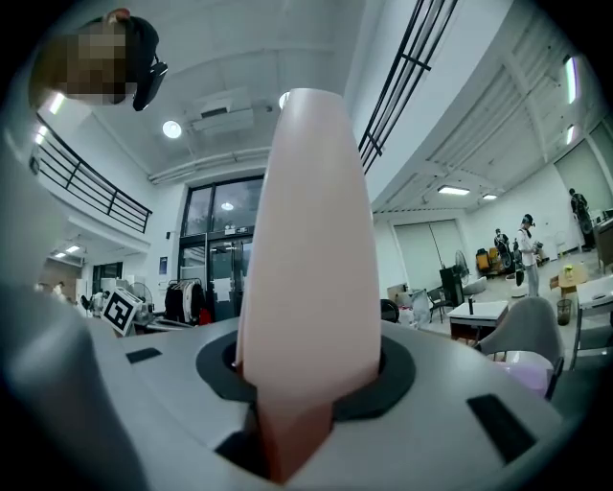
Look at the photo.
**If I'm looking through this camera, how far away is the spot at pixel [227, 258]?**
339.8 centimetres, roughly.

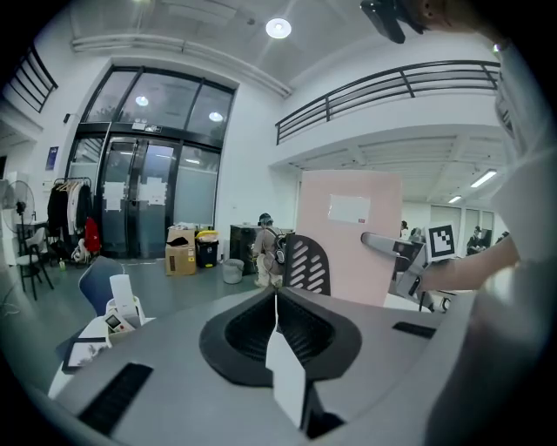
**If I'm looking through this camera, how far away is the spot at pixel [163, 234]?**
227.1 centimetres, roughly.

